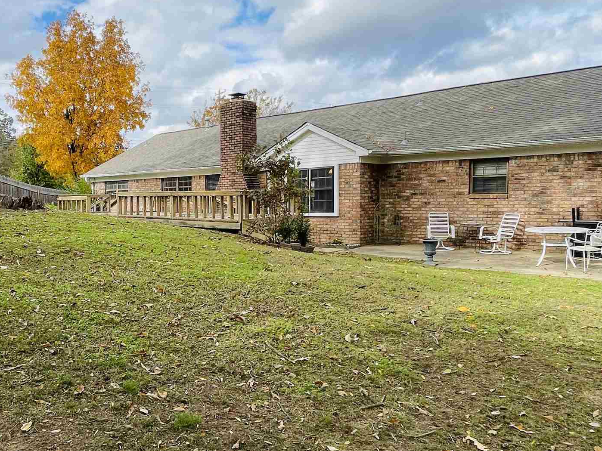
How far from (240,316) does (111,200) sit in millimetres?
11181

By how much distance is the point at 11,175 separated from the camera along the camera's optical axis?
42704mm

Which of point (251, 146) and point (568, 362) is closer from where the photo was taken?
point (568, 362)

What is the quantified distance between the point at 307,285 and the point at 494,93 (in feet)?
45.8

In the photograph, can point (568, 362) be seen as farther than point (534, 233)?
No

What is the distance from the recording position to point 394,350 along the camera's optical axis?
16.8 ft

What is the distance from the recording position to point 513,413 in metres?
4.08

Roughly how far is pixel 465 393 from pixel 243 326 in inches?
81.8

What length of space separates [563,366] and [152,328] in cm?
372

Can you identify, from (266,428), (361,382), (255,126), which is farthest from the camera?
(255,126)

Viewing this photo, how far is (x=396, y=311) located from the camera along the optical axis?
255 inches

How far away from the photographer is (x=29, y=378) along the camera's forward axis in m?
3.46

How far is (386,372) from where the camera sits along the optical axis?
4559 millimetres

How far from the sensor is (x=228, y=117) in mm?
13527

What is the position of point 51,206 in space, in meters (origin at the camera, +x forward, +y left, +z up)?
(13.48, 7.34, 0.57)

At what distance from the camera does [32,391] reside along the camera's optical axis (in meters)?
3.32

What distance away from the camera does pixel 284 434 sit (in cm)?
337

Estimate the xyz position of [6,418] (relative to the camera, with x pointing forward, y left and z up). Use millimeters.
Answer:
(2988, 1965, -1285)

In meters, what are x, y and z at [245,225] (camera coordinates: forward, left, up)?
(12.08, 1.47, -0.01)

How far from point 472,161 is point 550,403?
12.3 m

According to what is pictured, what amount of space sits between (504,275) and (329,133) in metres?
7.71

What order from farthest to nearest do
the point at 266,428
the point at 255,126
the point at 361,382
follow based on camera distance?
the point at 255,126
the point at 361,382
the point at 266,428

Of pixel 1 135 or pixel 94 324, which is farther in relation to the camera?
pixel 1 135
